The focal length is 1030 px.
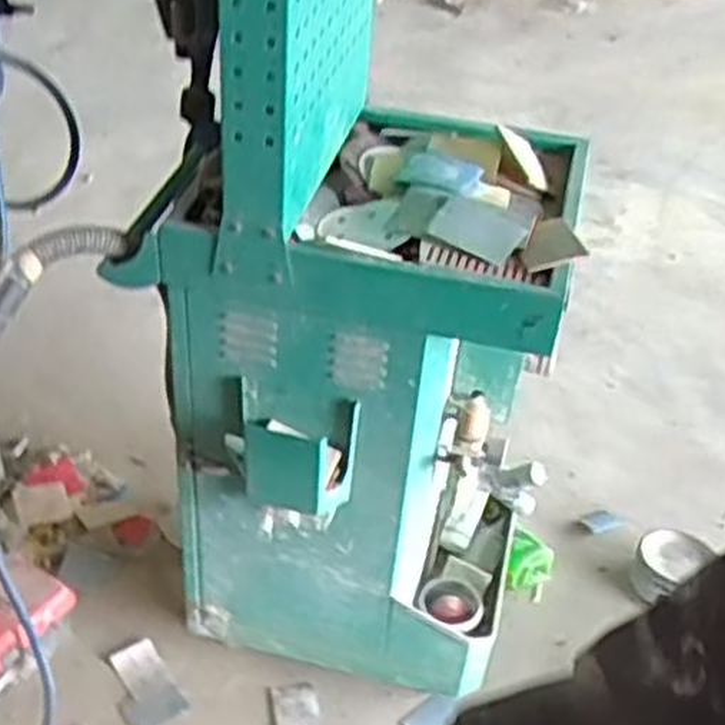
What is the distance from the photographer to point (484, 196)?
4.220 ft

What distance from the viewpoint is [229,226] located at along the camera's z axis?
45.66 inches

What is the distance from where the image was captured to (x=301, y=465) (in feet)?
4.17

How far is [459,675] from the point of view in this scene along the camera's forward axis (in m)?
1.54

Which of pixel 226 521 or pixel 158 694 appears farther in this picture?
pixel 158 694

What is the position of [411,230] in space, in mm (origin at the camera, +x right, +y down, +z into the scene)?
(57, -154, 1233)

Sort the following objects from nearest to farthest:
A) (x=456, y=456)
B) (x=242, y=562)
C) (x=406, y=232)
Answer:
(x=406, y=232) → (x=456, y=456) → (x=242, y=562)

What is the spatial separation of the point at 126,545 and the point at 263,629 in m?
0.41

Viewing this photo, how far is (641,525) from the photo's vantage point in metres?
2.02

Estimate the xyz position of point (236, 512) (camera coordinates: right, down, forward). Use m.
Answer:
(-0.178, 0.213, 1.440)

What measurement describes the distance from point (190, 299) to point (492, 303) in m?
0.36

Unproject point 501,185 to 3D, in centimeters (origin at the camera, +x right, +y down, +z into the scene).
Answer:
(17.4, -22.1, 132.3)

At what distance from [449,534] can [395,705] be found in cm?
28.7

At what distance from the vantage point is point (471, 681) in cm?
153.5

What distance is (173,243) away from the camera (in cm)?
120.1

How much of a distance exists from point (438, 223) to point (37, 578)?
0.94 meters

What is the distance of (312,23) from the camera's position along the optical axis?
1.10 metres

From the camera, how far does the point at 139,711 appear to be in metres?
1.57

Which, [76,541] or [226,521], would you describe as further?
[76,541]

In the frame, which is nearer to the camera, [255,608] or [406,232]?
[406,232]

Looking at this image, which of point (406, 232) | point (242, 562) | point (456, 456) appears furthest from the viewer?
point (242, 562)

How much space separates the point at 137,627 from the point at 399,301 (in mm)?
890

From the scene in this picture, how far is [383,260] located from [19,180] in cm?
49.8
